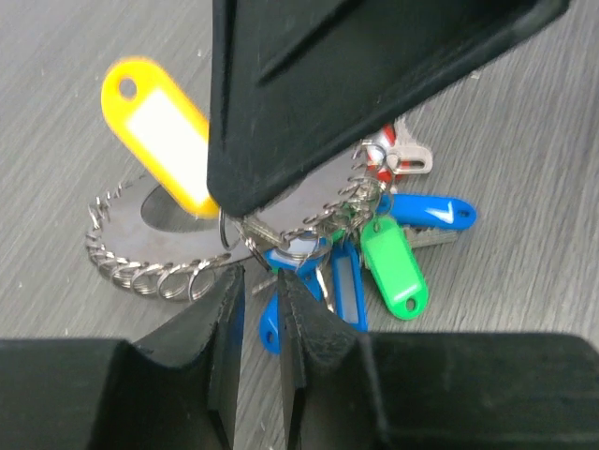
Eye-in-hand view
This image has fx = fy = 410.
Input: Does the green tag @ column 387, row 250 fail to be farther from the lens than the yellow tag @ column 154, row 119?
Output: no
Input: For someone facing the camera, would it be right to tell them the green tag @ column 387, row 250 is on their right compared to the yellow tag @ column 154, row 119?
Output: no
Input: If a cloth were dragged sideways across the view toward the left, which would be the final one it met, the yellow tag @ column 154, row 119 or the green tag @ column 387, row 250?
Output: the yellow tag
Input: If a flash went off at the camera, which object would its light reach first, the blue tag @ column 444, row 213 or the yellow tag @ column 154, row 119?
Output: the yellow tag
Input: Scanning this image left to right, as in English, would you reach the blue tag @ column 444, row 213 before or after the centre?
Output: after
